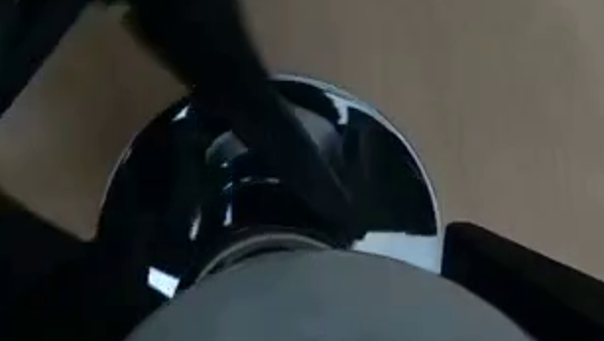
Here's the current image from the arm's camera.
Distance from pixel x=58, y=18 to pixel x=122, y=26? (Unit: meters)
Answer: I'd say 0.076 meters.
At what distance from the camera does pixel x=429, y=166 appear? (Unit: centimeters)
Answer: Roughly 18.5 centimeters from the viewpoint.
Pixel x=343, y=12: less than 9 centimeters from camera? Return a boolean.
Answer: False
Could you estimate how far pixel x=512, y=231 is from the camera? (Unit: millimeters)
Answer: 190 millimeters from the camera.
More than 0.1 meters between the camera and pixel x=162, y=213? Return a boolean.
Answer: True
